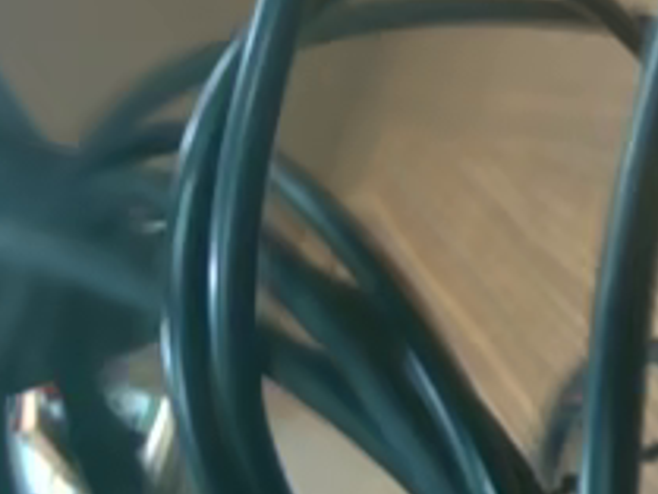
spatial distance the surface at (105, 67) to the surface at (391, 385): 0.759 m
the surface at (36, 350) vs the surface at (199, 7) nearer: the surface at (36, 350)
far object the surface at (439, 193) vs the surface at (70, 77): the surface at (70, 77)
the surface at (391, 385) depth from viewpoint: 0.098 m
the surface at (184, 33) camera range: 0.823 m
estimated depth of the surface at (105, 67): 0.824 m
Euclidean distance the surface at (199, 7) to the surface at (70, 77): 0.107 m
